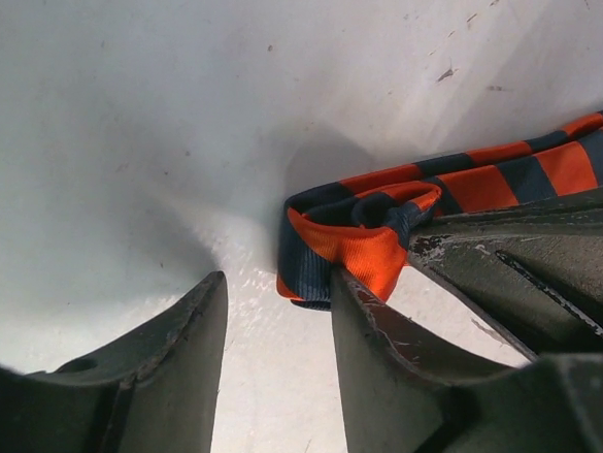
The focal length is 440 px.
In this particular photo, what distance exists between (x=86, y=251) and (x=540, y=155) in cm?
18.9

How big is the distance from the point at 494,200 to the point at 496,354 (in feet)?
0.516

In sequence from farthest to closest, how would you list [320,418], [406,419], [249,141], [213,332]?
1. [320,418]
2. [249,141]
3. [213,332]
4. [406,419]

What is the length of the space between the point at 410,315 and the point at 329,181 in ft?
0.336

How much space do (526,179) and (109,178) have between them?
17.2cm

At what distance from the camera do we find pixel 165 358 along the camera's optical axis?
7.3cm

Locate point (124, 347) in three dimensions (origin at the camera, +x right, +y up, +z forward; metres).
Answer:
(-0.032, -0.022, 0.079)

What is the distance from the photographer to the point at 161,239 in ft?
0.435

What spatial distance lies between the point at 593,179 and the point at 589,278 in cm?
9.6

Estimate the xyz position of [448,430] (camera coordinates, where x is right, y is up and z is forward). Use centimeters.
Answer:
(1.6, -2.3, 5.0)

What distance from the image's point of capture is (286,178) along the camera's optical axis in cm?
14.7

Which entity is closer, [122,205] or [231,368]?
[122,205]

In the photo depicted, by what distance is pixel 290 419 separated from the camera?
0.213 metres

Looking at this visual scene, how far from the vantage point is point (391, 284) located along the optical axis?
15.5cm

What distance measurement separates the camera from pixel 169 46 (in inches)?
4.30

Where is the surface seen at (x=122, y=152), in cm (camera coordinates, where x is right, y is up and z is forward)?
(-4.7, 2.0, 11.5)

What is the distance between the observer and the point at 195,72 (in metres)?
0.116

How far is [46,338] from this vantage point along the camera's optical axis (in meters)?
0.127

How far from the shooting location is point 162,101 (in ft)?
0.375

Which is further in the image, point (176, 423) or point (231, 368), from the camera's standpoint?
point (231, 368)

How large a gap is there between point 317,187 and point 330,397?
0.120 metres

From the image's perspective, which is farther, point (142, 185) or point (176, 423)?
point (142, 185)

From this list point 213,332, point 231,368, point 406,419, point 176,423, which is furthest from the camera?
point 231,368
